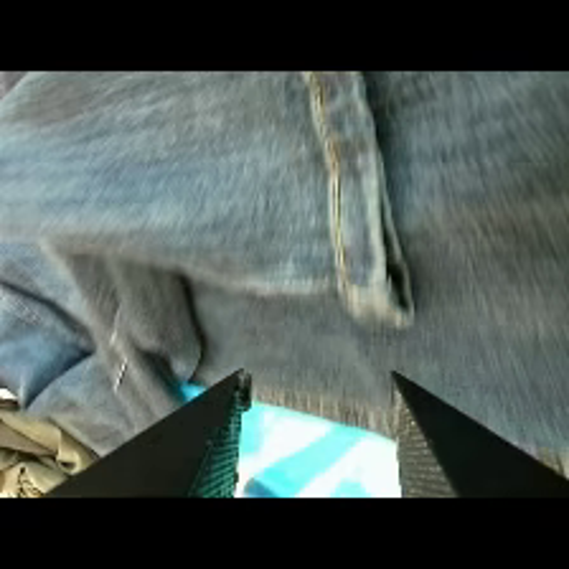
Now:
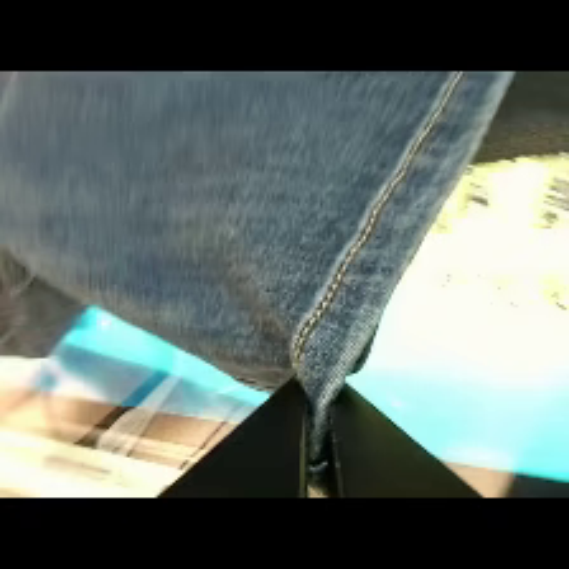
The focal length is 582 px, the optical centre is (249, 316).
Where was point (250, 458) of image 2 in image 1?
on the gripper
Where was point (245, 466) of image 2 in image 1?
on the gripper
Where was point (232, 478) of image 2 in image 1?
on the gripper
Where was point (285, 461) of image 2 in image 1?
on the gripper
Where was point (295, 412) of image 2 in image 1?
on the gripper
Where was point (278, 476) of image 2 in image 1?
on the gripper
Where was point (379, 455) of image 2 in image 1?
on the gripper
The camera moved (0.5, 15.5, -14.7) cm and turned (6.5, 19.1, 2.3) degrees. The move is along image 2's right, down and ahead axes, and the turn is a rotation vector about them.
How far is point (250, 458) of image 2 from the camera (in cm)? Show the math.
Same point in image 1: it moves with the camera, so can't triangulate
Depth by eye ≈ 11.1 cm
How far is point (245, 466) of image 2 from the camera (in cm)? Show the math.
Same point in image 1: it moves with the camera, so can't triangulate
Depth by eye ≈ 10.8 cm
